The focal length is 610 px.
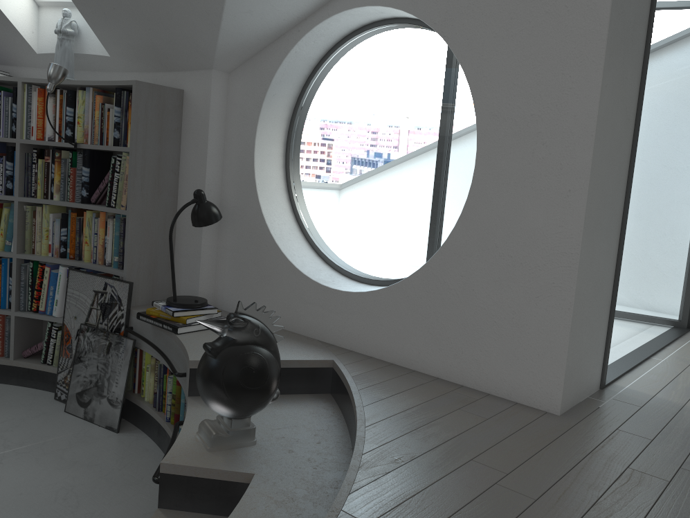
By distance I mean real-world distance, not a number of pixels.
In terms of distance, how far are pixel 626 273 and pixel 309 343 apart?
24.4 meters

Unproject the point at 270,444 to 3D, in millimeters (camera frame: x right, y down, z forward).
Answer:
(-295, 733, 2441)

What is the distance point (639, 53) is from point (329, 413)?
6.97ft

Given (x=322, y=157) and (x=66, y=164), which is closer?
(x=66, y=164)

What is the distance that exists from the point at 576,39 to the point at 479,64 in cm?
42

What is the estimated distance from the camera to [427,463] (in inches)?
79.1

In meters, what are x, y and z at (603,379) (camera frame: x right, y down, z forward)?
(1.23, 0.58, 2.94)

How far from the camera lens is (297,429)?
261 cm

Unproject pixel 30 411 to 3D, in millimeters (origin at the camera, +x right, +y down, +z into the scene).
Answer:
(-1939, 937, 3808)

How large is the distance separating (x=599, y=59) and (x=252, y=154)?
6.63 ft

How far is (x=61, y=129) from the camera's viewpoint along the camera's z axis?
395 cm

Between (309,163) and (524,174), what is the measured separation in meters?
31.0

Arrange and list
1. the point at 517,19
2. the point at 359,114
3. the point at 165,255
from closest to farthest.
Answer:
the point at 517,19
the point at 165,255
the point at 359,114

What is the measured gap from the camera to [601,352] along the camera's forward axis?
289 cm

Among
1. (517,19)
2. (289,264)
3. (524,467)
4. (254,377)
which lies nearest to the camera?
(524,467)

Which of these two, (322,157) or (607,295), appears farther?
(322,157)

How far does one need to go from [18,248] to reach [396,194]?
64.8 ft

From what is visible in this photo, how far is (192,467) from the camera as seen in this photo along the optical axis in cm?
222

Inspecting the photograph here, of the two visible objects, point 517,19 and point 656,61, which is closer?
point 517,19

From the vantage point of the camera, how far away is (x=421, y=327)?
2.96 metres

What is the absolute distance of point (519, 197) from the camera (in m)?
2.61

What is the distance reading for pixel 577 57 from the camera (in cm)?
242

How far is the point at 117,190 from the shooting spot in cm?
378
